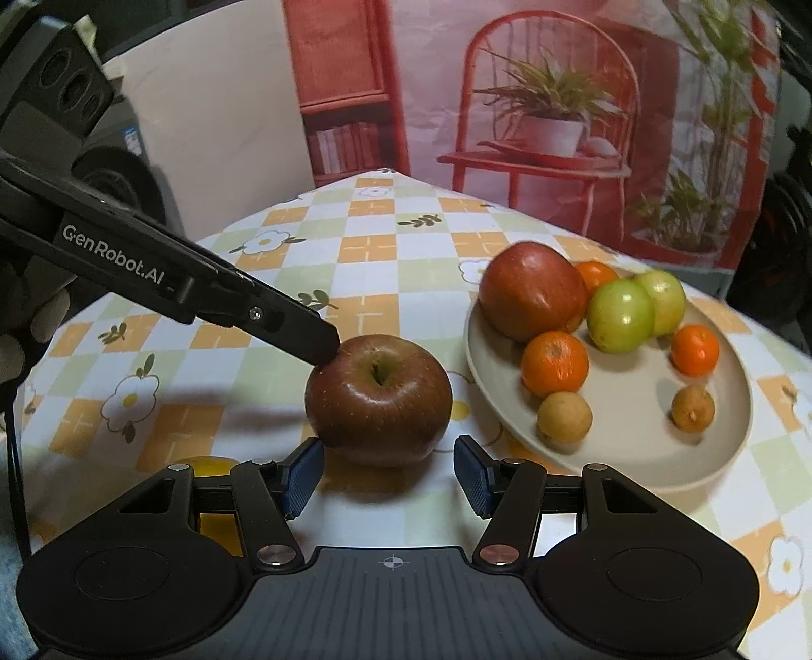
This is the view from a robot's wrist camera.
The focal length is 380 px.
<question>In the camera view, does sliding the green fruit at pixel (621, 308) toward the red apple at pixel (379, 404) mean moving it left or right?
Options: right | left</question>
<answer>left</answer>
<question>To drag a cursor across this photo from the green fruit at pixel (621, 308) to the red apple, which way would you move the mouse, right or left?
Options: right | left</question>
<answer>left</answer>
<question>In a per-half count of items, which half's total, left or right, does the cream plate at pixel (630, 390) not add to?
Options: right | left</question>
<answer>left</answer>
<question>If the right half of the photo were blacked out, could you still see the part of the cream plate at pixel (630, 390)?
Options: yes | no</question>
<answer>no</answer>
